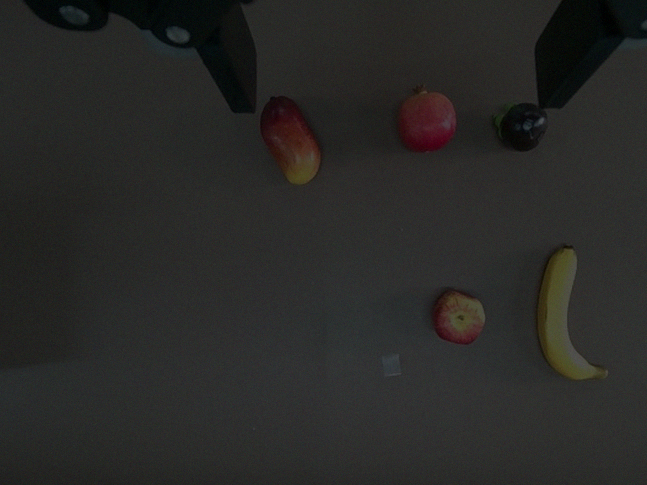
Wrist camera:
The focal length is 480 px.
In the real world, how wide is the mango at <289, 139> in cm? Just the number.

6

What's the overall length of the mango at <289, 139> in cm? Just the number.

11

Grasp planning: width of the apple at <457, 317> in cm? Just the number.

7

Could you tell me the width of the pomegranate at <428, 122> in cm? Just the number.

8

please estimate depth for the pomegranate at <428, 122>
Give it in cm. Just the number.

61

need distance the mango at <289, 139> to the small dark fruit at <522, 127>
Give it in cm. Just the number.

31

